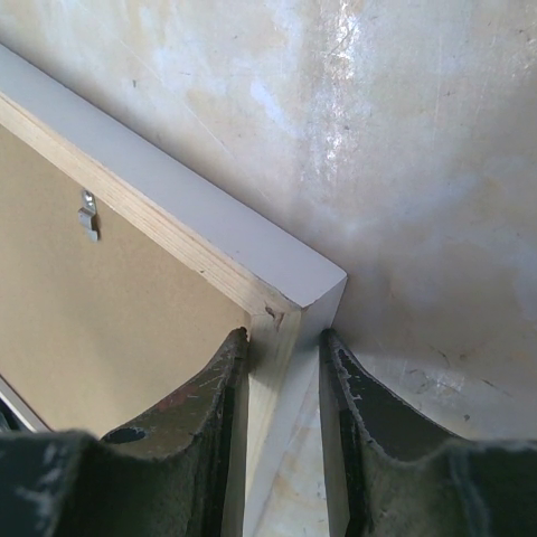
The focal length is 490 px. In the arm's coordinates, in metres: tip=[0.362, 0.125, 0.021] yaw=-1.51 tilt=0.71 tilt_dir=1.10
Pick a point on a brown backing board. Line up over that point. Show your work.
Brown backing board: at (95, 321)
Spot straight below the gripper: (300, 329)
Offset right in the image: about -0.118 m
Offset up in the image: about -0.047 m
Image right, in the arm's axes = (cos(yaw), sin(yaw)) = (cos(-1.51), sin(-1.51)) = (0.061, -0.998)
Image up, in the arm's axes = (-sin(yaw), cos(yaw)) = (0.998, 0.061)
Move = offset right * image right + offset up * image up = -0.118 * (0.061, -0.998) + (-0.047) * (0.998, 0.061) = (-0.054, 0.115) m
Target = tip + move = (0.362, 0.125) + (-0.054, 0.115) = (0.308, 0.240) m
Distance to move = sqrt((-0.054)^2 + 0.115^2) = 0.127 m
Lined up already (within 0.02 m)? 0.127 >= 0.02, so no
